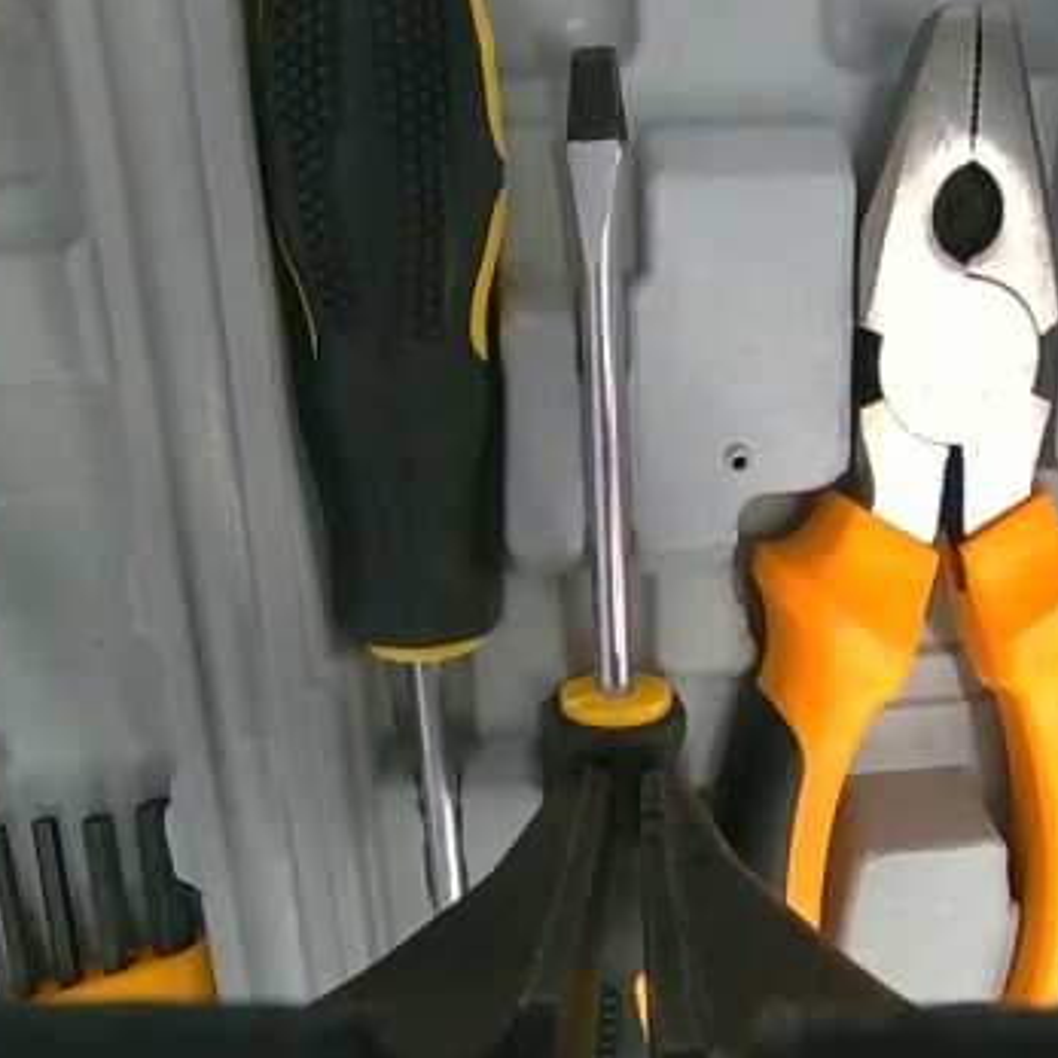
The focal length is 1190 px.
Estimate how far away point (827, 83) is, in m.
0.14
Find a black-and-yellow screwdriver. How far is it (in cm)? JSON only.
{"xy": [379, 117], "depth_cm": 11.6}
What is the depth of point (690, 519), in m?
0.14
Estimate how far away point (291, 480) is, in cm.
13.2
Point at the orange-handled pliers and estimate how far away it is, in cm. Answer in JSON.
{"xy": [955, 248], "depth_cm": 13.8}
